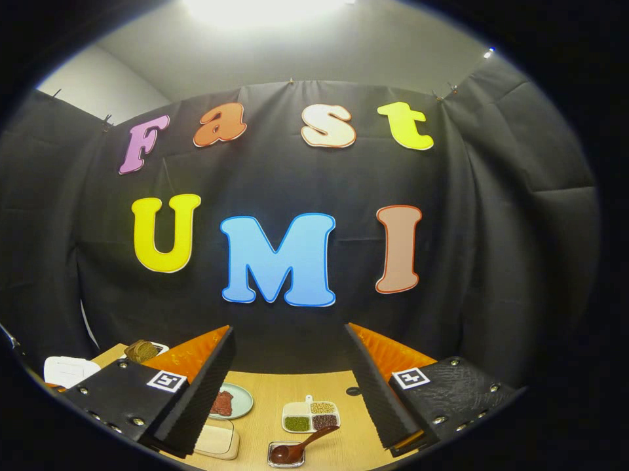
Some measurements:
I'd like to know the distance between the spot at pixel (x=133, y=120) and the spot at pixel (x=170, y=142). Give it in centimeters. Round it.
It comes to 43 cm.
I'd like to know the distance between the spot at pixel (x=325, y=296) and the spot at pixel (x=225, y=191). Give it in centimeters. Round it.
It comes to 46 cm.
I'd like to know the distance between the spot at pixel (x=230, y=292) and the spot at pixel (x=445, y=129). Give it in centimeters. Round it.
It comes to 105 cm.
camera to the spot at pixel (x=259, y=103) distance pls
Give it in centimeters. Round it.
Depth: 65 cm.
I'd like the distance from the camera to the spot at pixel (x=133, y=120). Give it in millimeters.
Depth: 592 mm.
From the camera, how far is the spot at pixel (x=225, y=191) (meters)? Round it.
Looks like 0.59 m.
